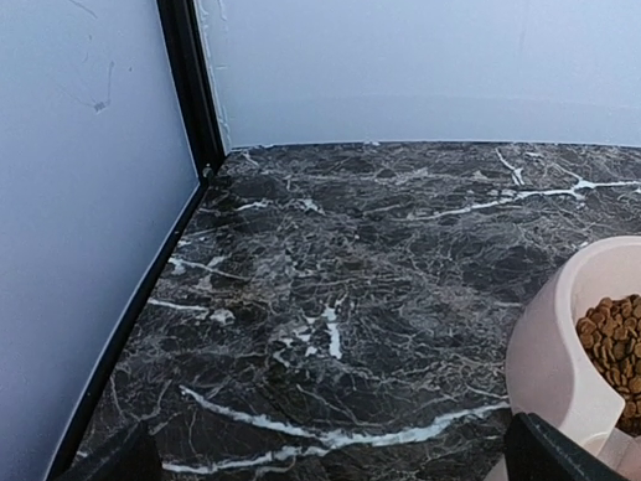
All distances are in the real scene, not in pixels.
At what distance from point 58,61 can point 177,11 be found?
17.7 centimetres

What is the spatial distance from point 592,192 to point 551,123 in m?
0.132

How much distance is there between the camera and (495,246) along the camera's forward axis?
0.946 ft

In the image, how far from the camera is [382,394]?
20.9 centimetres

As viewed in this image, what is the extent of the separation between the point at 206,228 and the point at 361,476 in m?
0.231

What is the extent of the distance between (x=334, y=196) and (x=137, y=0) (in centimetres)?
26.3

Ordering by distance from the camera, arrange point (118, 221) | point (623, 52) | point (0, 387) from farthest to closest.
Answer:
point (623, 52) → point (118, 221) → point (0, 387)

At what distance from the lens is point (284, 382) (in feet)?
0.725

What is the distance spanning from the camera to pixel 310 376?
0.730 feet

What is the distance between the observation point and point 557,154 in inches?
15.13

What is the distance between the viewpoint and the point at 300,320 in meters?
0.255

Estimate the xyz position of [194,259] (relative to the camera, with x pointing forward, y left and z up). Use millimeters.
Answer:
(311, 95, -15)

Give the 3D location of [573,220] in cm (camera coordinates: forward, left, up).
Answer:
(30.0, -20.3, 1.5)

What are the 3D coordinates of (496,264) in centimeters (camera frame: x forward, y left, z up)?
(27.4, -12.0, -1.7)

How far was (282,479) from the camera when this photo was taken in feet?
0.581

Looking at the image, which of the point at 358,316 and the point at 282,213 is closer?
the point at 358,316

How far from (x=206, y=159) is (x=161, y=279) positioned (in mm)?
214

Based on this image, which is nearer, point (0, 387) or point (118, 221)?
point (0, 387)

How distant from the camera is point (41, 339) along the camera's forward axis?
226mm

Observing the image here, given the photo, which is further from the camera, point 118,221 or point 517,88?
point 517,88

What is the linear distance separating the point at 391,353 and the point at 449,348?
0.033 m

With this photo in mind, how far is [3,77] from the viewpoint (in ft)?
0.627

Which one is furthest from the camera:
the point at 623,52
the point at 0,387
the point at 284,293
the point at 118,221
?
the point at 623,52
